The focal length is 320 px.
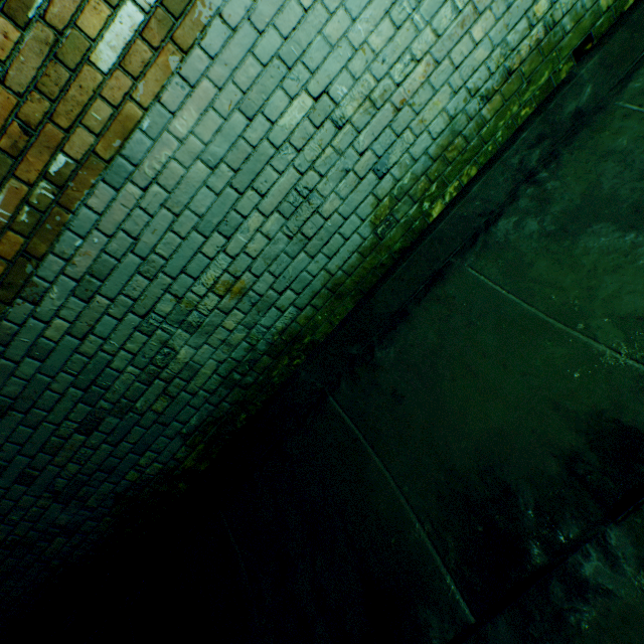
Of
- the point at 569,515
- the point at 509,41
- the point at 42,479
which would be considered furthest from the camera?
the point at 42,479

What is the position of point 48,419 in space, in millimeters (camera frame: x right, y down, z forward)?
(-1728, 614, 2037)

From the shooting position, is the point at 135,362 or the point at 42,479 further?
the point at 42,479

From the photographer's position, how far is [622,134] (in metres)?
1.84

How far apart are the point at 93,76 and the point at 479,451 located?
254cm

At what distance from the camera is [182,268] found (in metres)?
1.88

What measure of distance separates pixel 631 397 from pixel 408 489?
1118 millimetres

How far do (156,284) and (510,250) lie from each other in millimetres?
2128

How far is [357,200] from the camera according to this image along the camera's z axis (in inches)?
77.8

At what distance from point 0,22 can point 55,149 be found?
45 centimetres

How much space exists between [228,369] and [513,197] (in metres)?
2.19

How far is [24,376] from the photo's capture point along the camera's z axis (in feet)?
6.21

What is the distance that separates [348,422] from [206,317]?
1155mm

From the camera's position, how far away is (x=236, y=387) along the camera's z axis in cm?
230

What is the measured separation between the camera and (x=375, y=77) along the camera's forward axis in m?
1.73

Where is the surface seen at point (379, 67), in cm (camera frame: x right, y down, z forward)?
(31, -136, 172)

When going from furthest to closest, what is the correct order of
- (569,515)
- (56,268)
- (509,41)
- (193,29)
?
1. (509,41)
2. (56,268)
3. (193,29)
4. (569,515)

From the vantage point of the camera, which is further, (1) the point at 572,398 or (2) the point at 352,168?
(2) the point at 352,168

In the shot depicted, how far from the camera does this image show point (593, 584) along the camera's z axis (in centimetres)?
124

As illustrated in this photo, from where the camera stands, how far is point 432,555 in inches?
61.4

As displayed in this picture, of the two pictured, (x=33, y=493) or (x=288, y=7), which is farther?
(x=33, y=493)

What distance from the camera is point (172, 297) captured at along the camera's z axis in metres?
1.93

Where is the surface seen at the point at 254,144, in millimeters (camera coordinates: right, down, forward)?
(-361, -944, 1711)
